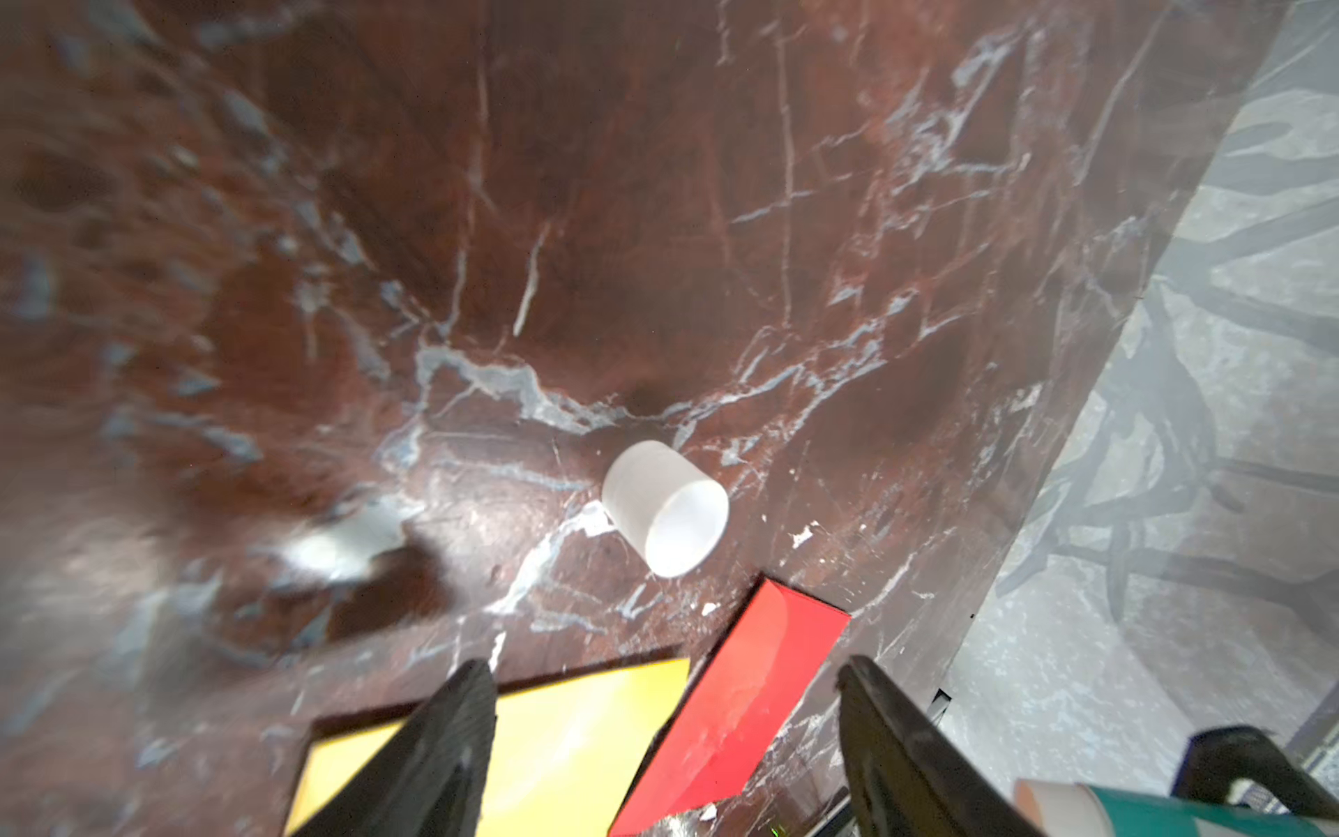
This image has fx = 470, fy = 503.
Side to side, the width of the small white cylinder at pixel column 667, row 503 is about 2.2 centimeters.
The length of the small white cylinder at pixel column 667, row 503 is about 3.0 centimeters.
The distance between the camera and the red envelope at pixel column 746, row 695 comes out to 20.2 centimeters.
